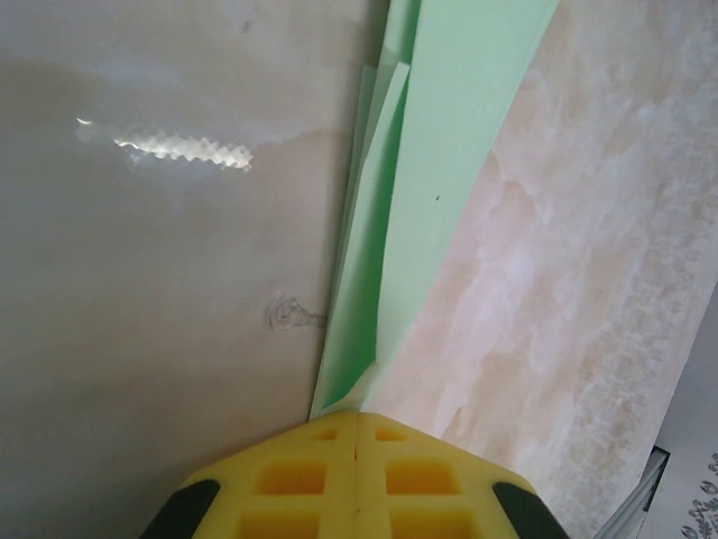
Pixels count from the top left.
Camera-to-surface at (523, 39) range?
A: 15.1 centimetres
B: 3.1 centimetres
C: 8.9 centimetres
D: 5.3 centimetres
C
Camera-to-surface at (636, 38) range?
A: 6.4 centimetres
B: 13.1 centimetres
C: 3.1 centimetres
B
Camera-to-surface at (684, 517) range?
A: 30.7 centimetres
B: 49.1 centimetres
B
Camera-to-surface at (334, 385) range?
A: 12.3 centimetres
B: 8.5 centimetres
B
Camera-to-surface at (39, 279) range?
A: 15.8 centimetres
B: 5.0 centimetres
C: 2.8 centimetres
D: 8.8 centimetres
B
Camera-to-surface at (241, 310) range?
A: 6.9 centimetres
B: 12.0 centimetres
A
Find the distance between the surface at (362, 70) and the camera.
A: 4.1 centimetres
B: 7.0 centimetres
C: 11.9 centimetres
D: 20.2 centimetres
B
